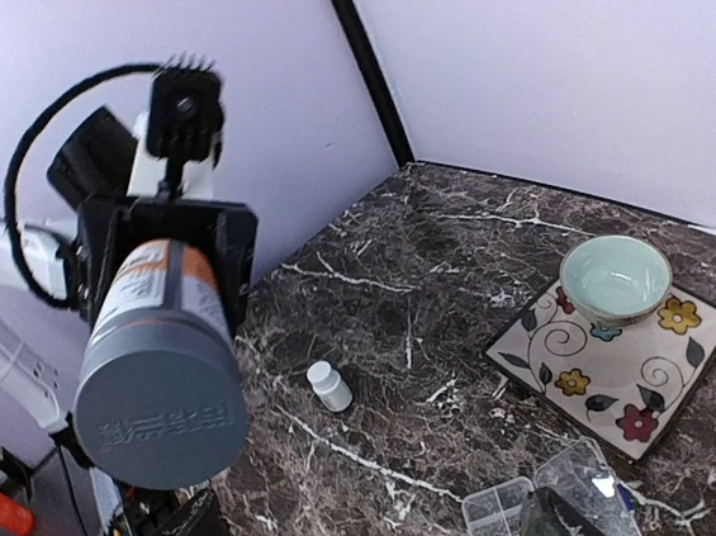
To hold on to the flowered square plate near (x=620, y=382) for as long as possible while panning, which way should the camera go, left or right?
Right
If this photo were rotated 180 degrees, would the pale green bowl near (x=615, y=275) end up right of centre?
No
